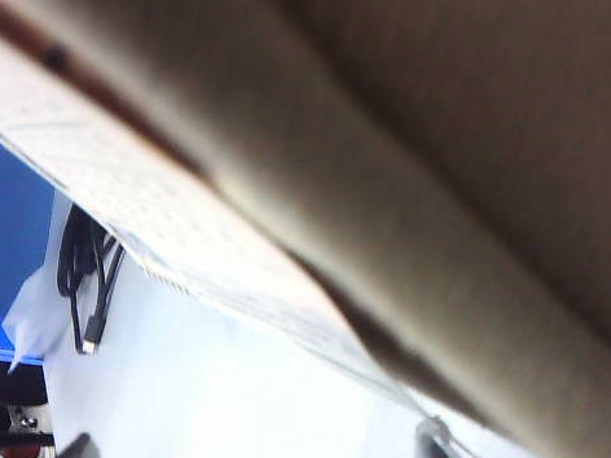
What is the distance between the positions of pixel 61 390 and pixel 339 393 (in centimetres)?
35.9

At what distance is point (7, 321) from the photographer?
19.47 inches

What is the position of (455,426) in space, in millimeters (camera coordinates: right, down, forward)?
(31, 42, 126)

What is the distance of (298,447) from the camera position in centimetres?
17.2

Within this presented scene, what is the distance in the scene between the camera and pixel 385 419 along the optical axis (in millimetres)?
144

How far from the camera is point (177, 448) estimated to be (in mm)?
245

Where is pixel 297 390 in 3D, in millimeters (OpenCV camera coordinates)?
(-3, 49, 180)

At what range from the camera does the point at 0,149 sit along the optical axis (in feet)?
1.633

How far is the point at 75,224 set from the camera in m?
0.451

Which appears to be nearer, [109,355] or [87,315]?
[109,355]

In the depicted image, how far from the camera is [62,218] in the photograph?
45.8cm

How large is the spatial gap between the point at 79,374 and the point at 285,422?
0.286 m

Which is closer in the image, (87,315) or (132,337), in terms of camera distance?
(132,337)

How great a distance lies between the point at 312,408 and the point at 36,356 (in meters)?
0.445

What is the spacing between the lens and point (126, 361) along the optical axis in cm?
33.4

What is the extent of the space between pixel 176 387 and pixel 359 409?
0.429 feet

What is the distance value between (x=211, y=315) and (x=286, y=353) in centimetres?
6.7

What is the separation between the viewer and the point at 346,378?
16.0cm

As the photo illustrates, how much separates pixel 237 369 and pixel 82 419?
0.218 metres

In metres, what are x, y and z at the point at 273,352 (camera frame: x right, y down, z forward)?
(-0.010, 0.041, 0.197)
